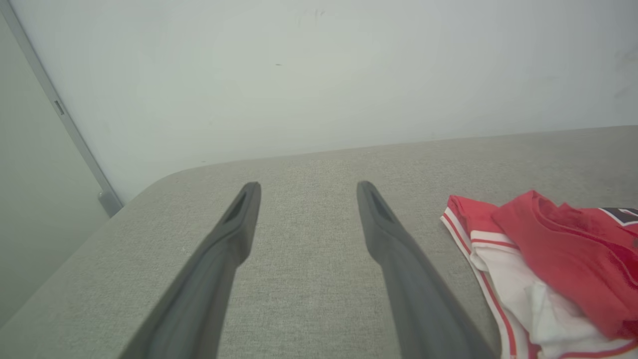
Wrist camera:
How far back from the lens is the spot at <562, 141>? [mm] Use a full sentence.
Measured from the camera, the spot at <562, 141> is 397 millimeters away.

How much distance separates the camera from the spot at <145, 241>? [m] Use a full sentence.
In camera coordinates, the spot at <145, 241> has a depth of 0.319 meters.

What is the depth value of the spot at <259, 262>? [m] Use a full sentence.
The distance between the lens and the spot at <259, 262> is 0.258 meters.

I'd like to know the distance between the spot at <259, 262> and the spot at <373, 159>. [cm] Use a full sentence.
The direct distance between the spot at <259, 262> and the spot at <373, 159> works out to 25.9 centimeters.

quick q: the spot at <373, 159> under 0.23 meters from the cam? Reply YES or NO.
NO

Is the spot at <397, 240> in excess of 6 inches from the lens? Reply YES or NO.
NO

